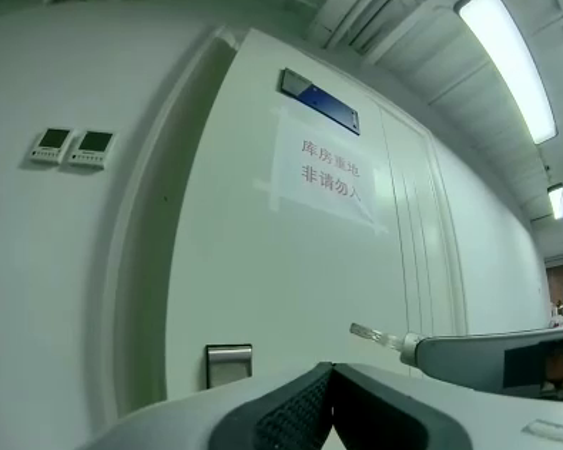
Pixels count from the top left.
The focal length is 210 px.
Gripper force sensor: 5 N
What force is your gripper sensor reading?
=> 5 N
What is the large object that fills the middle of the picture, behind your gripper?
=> It is a white door.
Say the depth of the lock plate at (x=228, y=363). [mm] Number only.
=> 283
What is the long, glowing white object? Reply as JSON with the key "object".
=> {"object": "ceiling light"}
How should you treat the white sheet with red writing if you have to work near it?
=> Avoid brushing against or pulling on it, since the paper could tear or come off.
